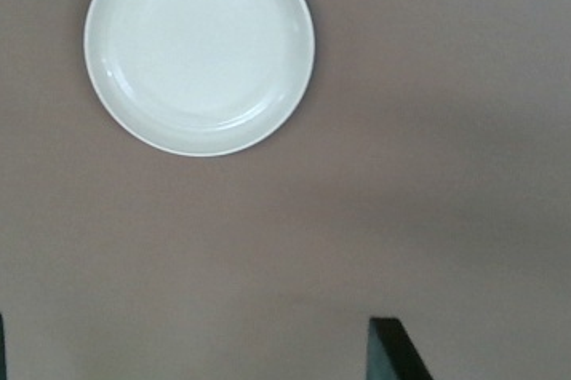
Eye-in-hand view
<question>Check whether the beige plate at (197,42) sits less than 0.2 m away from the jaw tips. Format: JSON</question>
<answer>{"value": false}</answer>
